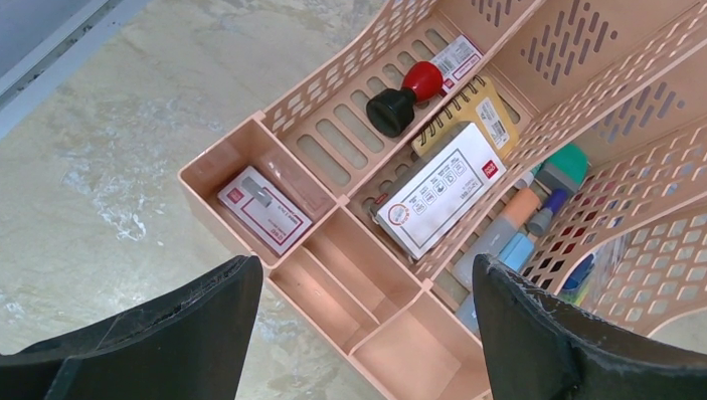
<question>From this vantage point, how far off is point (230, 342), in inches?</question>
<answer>Looks like 4.8 inches.</answer>
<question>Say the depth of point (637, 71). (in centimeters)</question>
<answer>It's 26.9 centimeters away.</answer>
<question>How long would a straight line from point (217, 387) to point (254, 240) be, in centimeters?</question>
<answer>Approximately 23.9 centimeters.</answer>
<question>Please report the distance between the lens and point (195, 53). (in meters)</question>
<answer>That's 0.388 meters.</answer>
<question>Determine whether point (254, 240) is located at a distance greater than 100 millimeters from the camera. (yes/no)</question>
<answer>Yes</answer>
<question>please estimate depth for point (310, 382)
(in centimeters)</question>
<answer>About 33.8 centimeters from the camera.</answer>
